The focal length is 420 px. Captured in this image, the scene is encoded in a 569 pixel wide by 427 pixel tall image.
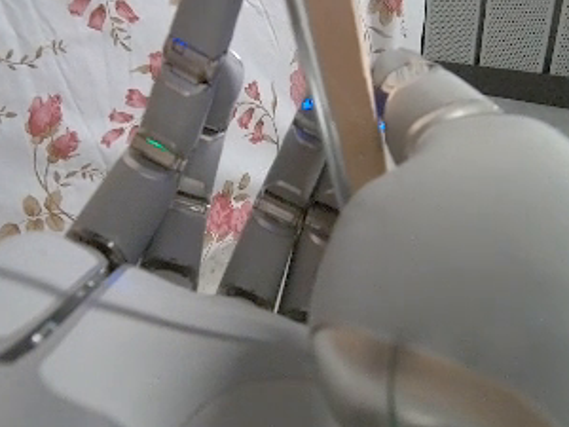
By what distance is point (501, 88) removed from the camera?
128.9cm

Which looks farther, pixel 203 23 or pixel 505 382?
pixel 203 23

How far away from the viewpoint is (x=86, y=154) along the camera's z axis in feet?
1.338

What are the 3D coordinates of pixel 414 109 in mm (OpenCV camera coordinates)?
(28, -21, 93)

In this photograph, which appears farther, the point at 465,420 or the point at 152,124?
the point at 152,124

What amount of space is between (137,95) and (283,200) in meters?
0.341

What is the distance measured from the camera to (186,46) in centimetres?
10.3

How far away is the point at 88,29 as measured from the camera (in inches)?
14.50

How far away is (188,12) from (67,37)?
1.066ft

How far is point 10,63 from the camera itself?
1.110ft

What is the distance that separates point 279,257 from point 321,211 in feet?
0.061

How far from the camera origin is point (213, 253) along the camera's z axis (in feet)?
1.854

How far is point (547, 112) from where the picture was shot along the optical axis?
3.805 ft

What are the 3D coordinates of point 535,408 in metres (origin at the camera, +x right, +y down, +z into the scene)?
(0.028, 0.020, 0.051)

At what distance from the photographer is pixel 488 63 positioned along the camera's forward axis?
1.294 metres

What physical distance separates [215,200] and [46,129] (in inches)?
8.40

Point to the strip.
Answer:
[323, 12]
